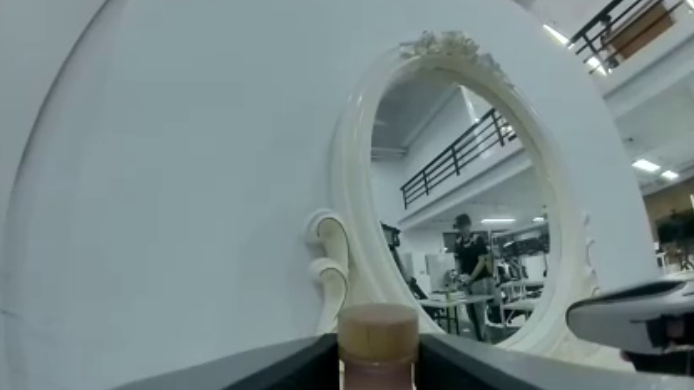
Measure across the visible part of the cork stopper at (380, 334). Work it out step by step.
Physical size ≈ 3.1 cm
Opposite edges: (338, 334), (417, 334)
Size in the image = 417 - 338 = 79 px
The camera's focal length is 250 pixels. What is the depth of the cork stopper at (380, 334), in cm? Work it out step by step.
Depth = focal length · physical size / size in the image = 250 · 3.1 / 79 = 9.8 cm
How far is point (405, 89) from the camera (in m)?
0.470
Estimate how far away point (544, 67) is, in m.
0.755
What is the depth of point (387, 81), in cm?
41.7
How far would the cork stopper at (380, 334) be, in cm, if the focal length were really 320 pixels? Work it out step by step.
Depth = focal length · physical size / size in the image = 320 · 3.1 / 79 = 12.6 cm
